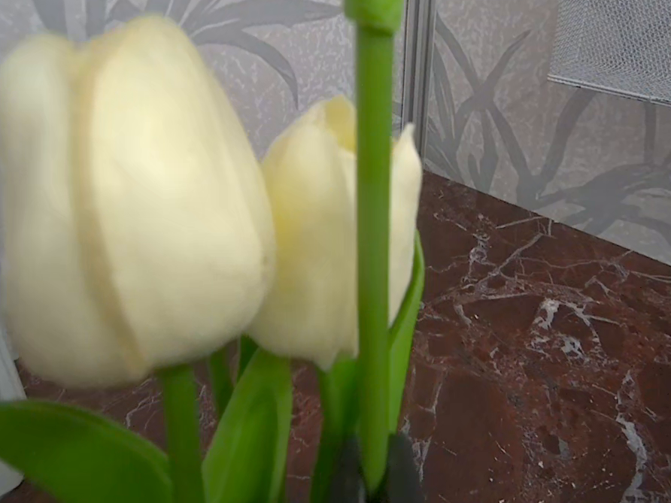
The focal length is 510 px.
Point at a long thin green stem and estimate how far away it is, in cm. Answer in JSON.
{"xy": [372, 41], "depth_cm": 6.0}
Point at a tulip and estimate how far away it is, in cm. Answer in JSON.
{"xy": [132, 183], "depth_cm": 5.9}
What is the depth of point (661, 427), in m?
0.42
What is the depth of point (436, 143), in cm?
88.5
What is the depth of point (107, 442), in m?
0.09
